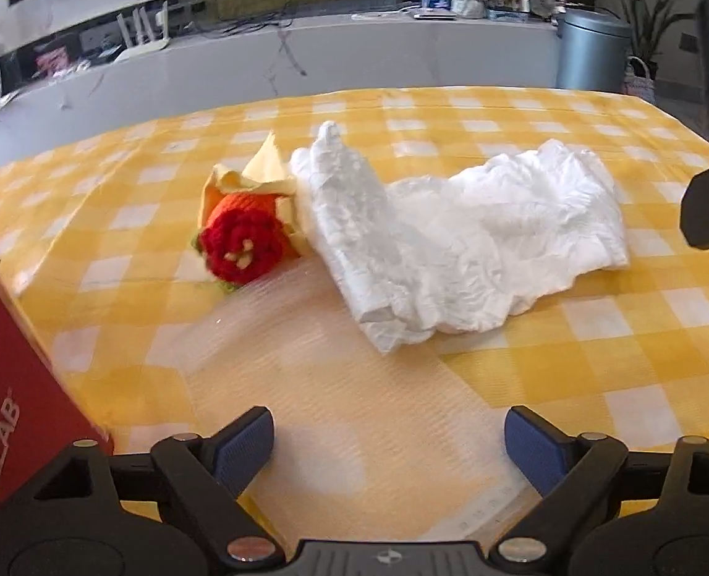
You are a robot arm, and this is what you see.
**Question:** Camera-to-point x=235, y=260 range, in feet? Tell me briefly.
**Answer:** 0.6 ft from the camera.

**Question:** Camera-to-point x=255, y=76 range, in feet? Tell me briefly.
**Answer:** 4.4 ft from the camera.

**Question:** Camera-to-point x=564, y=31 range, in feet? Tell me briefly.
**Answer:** 3.9 ft from the camera.

